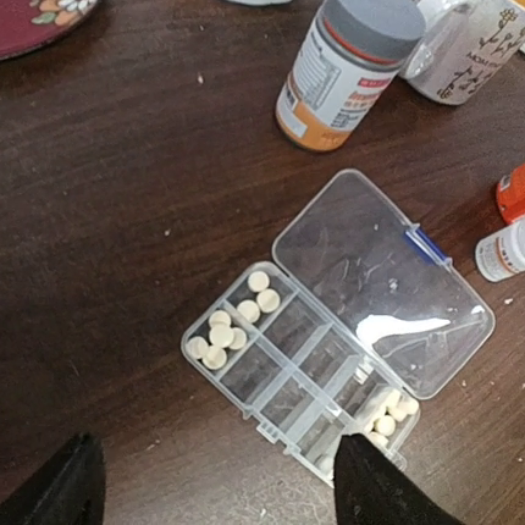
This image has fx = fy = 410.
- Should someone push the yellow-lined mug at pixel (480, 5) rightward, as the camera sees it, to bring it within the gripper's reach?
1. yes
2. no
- 2
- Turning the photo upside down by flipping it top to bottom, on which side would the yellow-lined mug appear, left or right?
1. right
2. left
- 1
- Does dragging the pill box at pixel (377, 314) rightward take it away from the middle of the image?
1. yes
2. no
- 1
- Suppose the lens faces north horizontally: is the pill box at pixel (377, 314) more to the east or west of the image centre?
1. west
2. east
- 2
